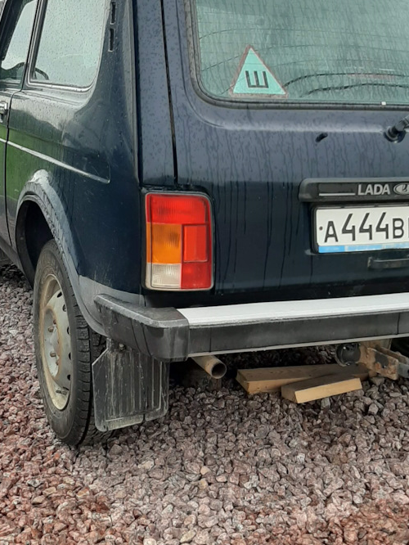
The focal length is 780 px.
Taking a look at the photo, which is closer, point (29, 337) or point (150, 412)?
point (150, 412)

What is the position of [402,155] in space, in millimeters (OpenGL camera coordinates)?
(661, 391, -2543)

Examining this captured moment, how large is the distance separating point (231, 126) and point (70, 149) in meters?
0.65

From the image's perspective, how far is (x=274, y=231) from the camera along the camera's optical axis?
7.89 ft

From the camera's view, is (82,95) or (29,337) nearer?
(82,95)

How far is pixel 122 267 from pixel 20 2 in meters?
2.38

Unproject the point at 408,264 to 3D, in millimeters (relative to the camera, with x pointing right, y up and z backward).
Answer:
(697, 27, -2604)

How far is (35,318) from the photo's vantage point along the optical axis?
338 centimetres

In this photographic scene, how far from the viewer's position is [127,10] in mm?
2454

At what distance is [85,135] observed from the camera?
8.59 feet

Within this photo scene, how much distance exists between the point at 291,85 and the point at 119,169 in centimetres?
65

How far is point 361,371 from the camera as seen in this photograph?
10.9ft

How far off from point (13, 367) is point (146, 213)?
6.68 ft

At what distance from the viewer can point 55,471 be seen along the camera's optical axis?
119 inches

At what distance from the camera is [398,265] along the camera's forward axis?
2.58m

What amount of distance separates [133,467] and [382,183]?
4.71 feet

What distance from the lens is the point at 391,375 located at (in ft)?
10.4

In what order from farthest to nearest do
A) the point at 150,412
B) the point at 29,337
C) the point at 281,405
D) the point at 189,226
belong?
the point at 29,337
the point at 281,405
the point at 150,412
the point at 189,226

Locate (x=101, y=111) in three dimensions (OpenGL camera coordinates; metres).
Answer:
(-0.33, 0.52, -2.52)

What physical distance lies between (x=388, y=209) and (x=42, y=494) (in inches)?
62.5

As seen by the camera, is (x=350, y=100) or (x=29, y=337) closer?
(x=350, y=100)

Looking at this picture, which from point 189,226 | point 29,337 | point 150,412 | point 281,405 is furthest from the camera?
point 29,337

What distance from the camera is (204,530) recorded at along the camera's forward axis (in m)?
2.65
